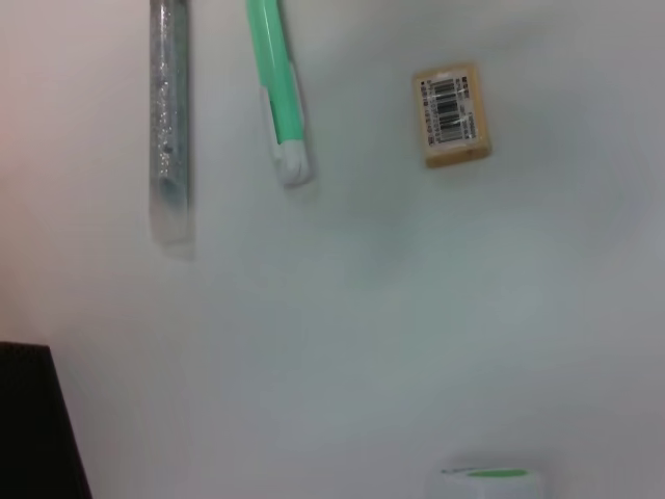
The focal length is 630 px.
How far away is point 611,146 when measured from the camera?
0.708ft

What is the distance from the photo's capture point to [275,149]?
0.233 meters

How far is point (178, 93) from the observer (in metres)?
0.252

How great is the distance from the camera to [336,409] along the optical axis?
0.724ft

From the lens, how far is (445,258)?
0.222 m

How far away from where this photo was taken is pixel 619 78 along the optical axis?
0.220 m

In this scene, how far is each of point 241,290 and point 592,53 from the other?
152 mm

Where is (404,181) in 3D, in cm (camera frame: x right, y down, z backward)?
(2.9, -2.6, -23.1)

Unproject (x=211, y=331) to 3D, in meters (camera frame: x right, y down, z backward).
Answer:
(-0.043, 0.030, -0.238)

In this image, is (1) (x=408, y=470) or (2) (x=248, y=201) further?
(2) (x=248, y=201)

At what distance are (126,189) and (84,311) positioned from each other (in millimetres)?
52

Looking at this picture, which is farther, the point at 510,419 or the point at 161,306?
the point at 161,306

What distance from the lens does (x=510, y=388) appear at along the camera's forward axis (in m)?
0.208

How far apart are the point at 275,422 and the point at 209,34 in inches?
6.25

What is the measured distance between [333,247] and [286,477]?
3.24 inches

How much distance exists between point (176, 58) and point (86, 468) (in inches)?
6.37

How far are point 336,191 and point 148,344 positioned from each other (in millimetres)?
93

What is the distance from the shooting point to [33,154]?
0.275 metres

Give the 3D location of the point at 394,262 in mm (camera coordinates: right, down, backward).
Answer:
(25, 4, -226)

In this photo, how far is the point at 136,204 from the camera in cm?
25.8

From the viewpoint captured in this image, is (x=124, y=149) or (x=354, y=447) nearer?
(x=354, y=447)
